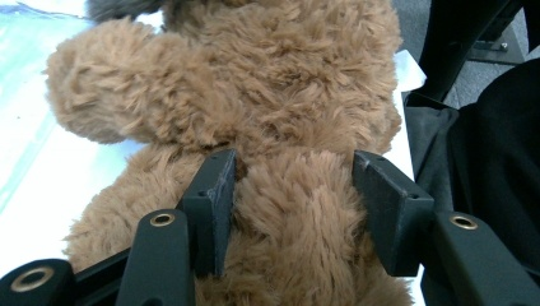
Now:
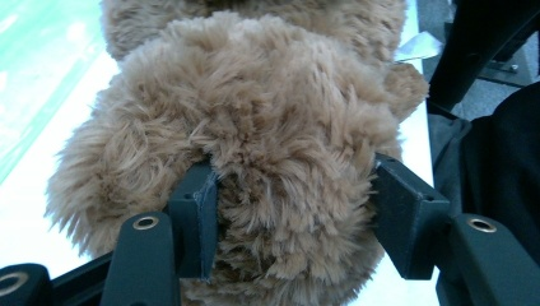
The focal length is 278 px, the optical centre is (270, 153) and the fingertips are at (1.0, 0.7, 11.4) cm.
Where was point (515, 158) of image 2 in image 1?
[500, 145]
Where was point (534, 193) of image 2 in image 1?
[520, 179]
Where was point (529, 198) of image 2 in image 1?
[516, 184]
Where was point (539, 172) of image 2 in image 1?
[523, 158]
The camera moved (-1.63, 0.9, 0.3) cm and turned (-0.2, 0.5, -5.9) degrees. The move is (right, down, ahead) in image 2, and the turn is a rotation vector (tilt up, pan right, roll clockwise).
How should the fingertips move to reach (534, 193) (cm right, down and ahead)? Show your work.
Match in image 1: (520, 179)
Lens distortion: small
Corrected for the turn = (520, 179) rotated by (0.2, -0.5, 5.9) degrees = (512, 203)
Shift in x = 512 − 534 = -22 px
Pixels from centre = 512 − 270 = 242 px
Depth = (focal length × move right − pixels from centre × move ahead) / shift = (278 × (-1.63) − 242 × 0.3) / (-22) = (-453.14 − 72.6) / (-22) = -525.74 / (-22) = 23.9 cm
Right of the camera ≈ 23.0 cm
Down from the camera ≈ 3.5 cm
Offset = (right, down, depth) − fingertips = (23.0, 3.5, 23.9) − (1.0, 0.7, 11.4) = (22.0, 2.8, 12.5) cm
Would closing now pinch that exact spot? no
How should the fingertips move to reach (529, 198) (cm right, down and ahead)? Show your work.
Match in image 1: (516, 184)
Lens distortion: small
Corrected for the turn = (516, 184) rotated by (0.2, -0.5, 5.9) degrees = (507, 208)
Shift in x = 507 − 529 = -22 px
Pixels from centre = 507 − 270 = 237 px
Depth = (focal length × move right − pixels from centre × move ahead) / shift = (278 × (-1.63) − 237 × 0.3) / (-22) = (-453.14 − 71.1) / (-22) = -524.24 / (-22) = 23.8 cm
Right of the camera ≈ 22.5 cm
Down from the camera ≈ 3.9 cm
Offset = (right, down, depth) − fingertips = (22.5, 3.9, 23.8) − (1.0, 0.7, 11.4) = (21.5, 3.2, 12.4) cm
Would closing now pinch that exact spot? no
